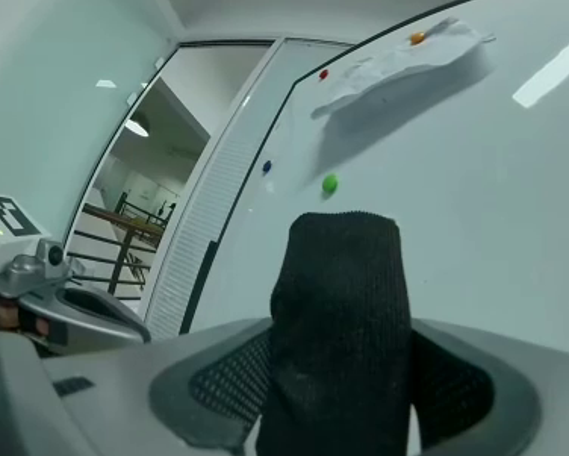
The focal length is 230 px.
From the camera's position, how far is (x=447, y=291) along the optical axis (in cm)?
13.8

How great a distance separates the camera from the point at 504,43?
0.130 m

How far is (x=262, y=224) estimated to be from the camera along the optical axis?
16.20 inches

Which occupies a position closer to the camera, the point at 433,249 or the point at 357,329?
the point at 357,329

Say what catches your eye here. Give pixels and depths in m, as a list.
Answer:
- eraser (336, 340): 0.083 m

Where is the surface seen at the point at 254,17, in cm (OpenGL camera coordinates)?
(-26.6, 136.2, -116.8)

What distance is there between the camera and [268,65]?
3.413ft

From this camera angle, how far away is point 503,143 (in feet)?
0.412

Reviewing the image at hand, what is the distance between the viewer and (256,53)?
1109 millimetres

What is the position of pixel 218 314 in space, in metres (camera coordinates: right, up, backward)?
(-0.126, -0.161, -0.424)

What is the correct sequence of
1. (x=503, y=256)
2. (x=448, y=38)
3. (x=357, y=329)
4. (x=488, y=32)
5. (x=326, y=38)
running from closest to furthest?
(x=357, y=329) → (x=503, y=256) → (x=488, y=32) → (x=448, y=38) → (x=326, y=38)

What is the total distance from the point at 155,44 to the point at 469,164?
191.0 cm

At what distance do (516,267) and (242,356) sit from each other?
17.0cm

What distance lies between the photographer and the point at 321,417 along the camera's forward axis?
7.7 cm

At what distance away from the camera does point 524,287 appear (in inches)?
3.73

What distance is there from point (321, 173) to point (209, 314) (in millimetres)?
356

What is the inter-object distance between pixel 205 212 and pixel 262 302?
604 millimetres

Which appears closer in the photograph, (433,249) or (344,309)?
(344,309)
